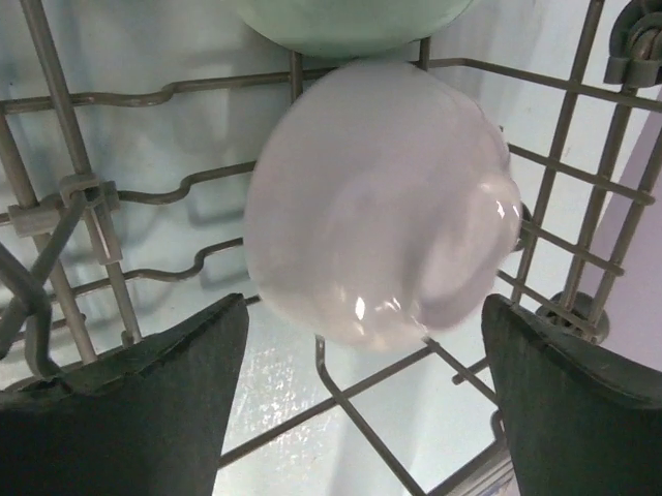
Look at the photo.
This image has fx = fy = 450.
the camera and the pale pink bowl at 379,207 more than 7.9 inches apart?
Answer: no
Estimate the distance that separates the point at 146,154 and the pale pink bowl at 379,207. No need to be exact.
Answer: 3 inches
which of the pale green bowl at 357,19 and the point at 146,154 does the camera see from farther away
Answer: the point at 146,154
How far is the point at 59,93 from where the picture was taken? No need to be exact.
Answer: 5 inches
Find the depth of the point at 203,251. No need to be exact.
Answer: 7 inches
Does the gap between the lens and the point at 262,58 exceed 4 inches?
Answer: yes
Is the point at 634,400 more remote from the camera than the point at 155,279?
Answer: no
